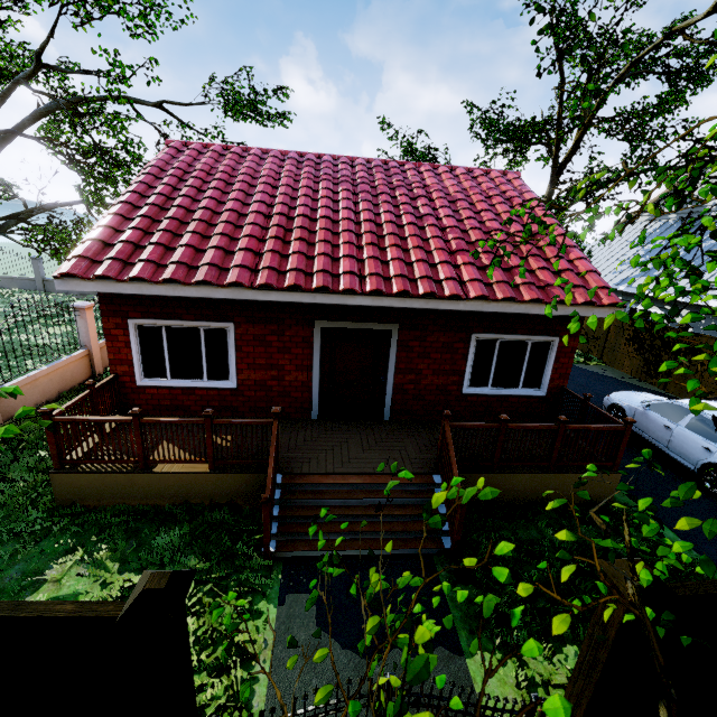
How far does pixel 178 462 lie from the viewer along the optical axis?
19.6ft

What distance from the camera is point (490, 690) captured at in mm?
4020

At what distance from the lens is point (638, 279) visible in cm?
1673

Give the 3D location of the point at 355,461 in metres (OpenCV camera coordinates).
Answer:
(-0.05, 1.88, 6.58)

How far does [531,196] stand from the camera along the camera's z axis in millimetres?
9969

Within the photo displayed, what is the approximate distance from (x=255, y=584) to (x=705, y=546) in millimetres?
7504

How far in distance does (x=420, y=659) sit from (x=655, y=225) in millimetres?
25232

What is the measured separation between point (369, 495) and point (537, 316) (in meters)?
5.20

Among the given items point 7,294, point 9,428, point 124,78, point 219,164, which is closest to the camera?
point 9,428

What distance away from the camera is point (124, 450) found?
6.42 m

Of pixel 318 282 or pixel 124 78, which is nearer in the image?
pixel 318 282

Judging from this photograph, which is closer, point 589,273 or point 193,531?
point 193,531

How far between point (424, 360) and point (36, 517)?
731 centimetres

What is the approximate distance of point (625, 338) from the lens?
15.2m

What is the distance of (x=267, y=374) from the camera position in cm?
765

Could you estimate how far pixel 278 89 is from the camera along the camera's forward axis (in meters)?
27.1

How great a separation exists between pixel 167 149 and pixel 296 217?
190 inches

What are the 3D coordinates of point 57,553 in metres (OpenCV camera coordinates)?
(-4.30, 2.79, 5.12)

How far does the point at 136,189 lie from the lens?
803cm

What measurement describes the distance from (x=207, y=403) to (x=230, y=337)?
160cm

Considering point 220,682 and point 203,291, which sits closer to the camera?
point 220,682

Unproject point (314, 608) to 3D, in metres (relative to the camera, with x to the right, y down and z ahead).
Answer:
(-0.58, 3.29, 4.71)

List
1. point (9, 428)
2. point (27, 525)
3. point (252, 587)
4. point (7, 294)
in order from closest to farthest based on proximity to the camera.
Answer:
point (9, 428)
point (252, 587)
point (27, 525)
point (7, 294)
